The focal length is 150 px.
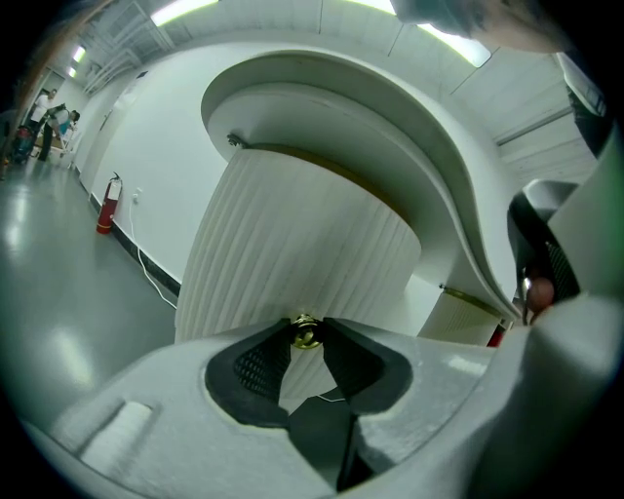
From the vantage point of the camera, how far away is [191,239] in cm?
63.5
